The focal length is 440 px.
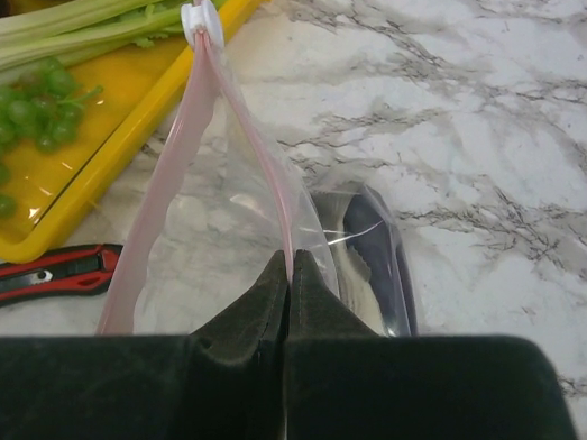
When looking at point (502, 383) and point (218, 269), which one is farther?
point (218, 269)

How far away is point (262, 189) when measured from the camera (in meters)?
0.386

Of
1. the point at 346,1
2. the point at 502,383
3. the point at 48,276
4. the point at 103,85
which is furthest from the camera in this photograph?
the point at 346,1

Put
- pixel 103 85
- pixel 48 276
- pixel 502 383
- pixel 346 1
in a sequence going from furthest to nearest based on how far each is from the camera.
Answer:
pixel 346 1, pixel 103 85, pixel 48 276, pixel 502 383

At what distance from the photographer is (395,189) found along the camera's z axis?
0.399 metres

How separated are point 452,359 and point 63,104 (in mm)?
401

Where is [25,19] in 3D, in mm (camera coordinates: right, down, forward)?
(-211, -158, 346)

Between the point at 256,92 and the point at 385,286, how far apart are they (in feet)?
0.690

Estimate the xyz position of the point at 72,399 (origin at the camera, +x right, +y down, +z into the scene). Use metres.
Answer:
(-0.016, 0.013, 0.032)

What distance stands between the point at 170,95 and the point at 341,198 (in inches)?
6.45

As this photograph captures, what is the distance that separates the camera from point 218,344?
0.077m

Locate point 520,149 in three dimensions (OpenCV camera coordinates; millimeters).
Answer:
(223, -69, 420)

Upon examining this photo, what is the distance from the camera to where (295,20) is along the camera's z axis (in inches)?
16.85

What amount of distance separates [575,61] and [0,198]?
559 millimetres

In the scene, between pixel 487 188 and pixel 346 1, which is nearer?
pixel 487 188

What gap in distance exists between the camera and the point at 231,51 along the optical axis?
0.415 m

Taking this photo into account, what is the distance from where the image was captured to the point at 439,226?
1.296 ft

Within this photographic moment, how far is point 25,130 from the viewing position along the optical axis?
34.8 centimetres

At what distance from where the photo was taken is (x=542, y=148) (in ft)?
1.384

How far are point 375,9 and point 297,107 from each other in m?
0.140

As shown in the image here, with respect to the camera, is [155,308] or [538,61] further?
[538,61]

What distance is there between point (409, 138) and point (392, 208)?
7.1cm

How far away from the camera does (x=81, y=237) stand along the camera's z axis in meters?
0.363
